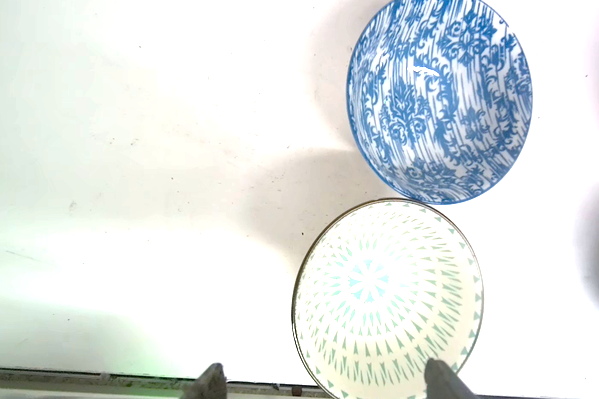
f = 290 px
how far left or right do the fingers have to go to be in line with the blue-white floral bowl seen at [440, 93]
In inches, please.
3.2 inches right
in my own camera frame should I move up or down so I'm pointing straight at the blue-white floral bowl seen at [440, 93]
up
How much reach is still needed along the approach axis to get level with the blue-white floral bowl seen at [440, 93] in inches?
approx. 6.5 inches
